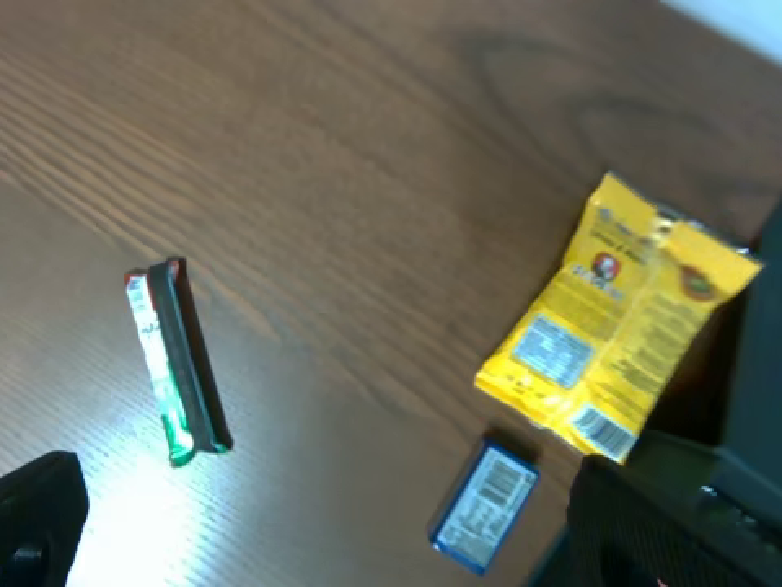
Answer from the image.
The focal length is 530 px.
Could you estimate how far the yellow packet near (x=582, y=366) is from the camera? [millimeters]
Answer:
approx. 337 mm
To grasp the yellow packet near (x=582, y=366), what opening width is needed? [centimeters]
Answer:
approx. 9.3 cm
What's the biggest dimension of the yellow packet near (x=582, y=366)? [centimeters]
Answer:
approx. 16.4 cm
